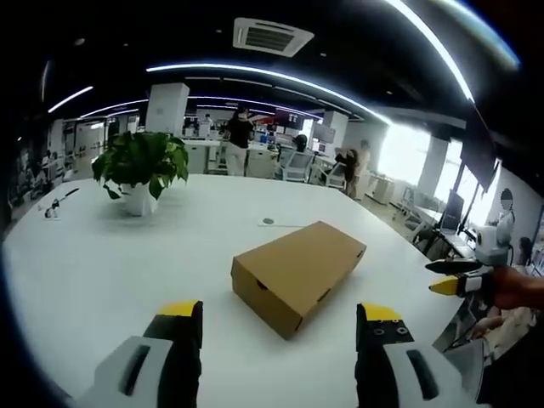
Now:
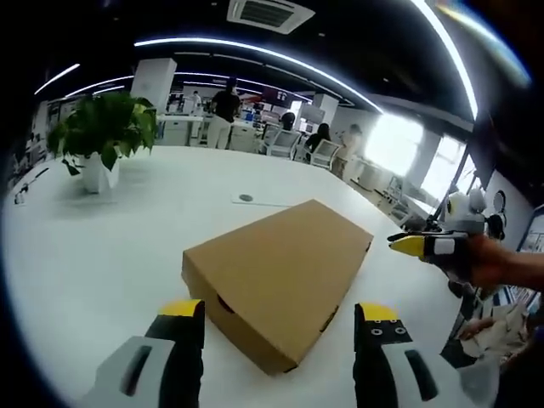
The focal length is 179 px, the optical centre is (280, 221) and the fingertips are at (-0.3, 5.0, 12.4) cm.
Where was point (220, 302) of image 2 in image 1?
[258, 284]
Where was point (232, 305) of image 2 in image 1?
[266, 285]
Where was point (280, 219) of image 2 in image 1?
[294, 237]
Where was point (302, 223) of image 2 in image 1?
[310, 239]
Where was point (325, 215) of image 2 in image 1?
[328, 232]
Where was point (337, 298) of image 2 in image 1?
[330, 284]
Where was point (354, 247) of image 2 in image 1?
[347, 254]
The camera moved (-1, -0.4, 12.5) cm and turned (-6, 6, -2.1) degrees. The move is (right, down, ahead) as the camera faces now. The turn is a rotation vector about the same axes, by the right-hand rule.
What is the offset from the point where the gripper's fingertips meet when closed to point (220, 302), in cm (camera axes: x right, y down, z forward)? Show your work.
Match in image 1: (258, 284)
Lens distortion: too large to triangulate
Estimated depth ≈ 14.6 cm
Right of the camera ≈ -5.4 cm
Down from the camera ≈ 7.4 cm
From the fingertips = (right, down, depth) − fingertips = (-5.4, 7.4, 14.6) − (-0.3, 5.0, 12.4) = (-5.1, 2.4, 2.2) cm
Would closing now pinch that exact spot? no
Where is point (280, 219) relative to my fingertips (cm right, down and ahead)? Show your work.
Match in image 1: (294, 237)
Lens distortion: small
Without the rotation = (294, 237) rotated by (6, -6, 2.1) degrees = (275, 218)
Disparity in x = 275 − 280 = -5 px, too small to triangulate
Estimated depth ≈ 28.0 cm
Right of the camera = (x − centre x) × depth ÷ focal length = (280 − 280) × 28.0 ÷ 179 = 0.0 cm
Down from the camera = (y − centre y) × depth ÷ focal length = (219 − 221) × 28.0 ÷ 179 = -0.3 cm
From the fingertips = (right, down, depth) − fingertips = (0.0, -0.3, 28.0) − (-0.3, 5.0, 12.4) = (0.3, -5.3, 15.6) cm
Would closing now pinch that exact spot? no
